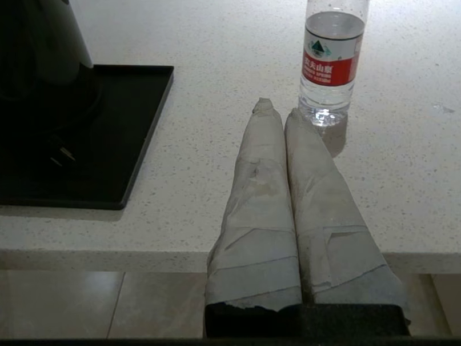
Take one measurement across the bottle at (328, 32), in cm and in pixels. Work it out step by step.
True size ≈ 5.8 cm
Endpoints: (305, 29), (362, 37)
Size in the image = √((362 - 305)² + (37 - 29)²) = 58 px
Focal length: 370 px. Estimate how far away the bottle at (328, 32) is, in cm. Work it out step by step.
Depth = focal length · true size / size in the image = 370 · 5.8 / 58 = 37.0 cm
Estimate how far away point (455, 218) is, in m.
0.352
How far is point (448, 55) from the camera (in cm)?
55.2
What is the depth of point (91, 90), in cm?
44.3
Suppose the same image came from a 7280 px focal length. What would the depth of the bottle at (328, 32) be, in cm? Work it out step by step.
Depth = focal length · true size / size in the image = 7280 · 5.8 / 58 = 728.0 cm
